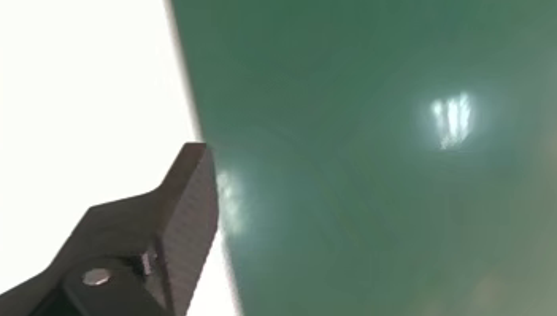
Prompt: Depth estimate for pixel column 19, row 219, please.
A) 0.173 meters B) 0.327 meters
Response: B) 0.327 meters

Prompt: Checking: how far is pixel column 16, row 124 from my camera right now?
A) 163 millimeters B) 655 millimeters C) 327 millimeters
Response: C) 327 millimeters

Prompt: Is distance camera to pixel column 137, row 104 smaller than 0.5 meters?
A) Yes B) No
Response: A) Yes

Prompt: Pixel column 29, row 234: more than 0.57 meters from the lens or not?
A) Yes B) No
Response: B) No

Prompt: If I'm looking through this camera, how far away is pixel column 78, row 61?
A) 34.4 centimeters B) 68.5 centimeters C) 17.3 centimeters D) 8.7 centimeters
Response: A) 34.4 centimeters

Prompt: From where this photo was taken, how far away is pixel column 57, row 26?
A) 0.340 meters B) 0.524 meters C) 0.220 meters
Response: A) 0.340 meters

